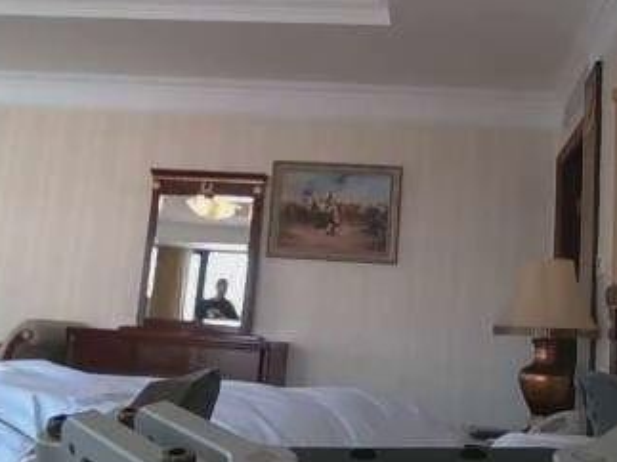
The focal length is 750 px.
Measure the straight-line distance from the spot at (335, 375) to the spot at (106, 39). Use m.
2.35
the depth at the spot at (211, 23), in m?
3.95
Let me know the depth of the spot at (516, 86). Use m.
4.45
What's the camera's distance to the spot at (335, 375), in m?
4.48
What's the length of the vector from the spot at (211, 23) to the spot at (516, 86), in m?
1.86
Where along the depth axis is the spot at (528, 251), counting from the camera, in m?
4.38
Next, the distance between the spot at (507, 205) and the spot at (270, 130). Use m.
1.55
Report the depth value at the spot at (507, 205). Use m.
4.46
